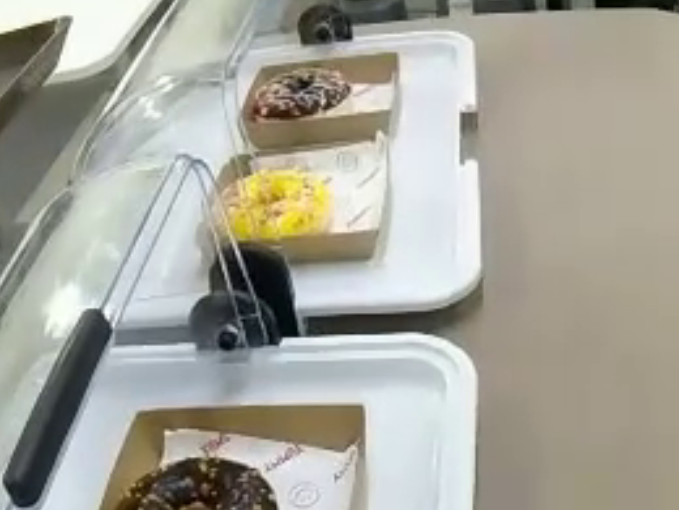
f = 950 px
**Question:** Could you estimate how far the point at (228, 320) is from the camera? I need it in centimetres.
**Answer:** 58.6 centimetres.

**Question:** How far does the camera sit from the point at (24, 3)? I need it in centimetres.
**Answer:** 156.2 centimetres.

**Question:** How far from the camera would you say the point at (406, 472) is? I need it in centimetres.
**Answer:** 52.5 centimetres.

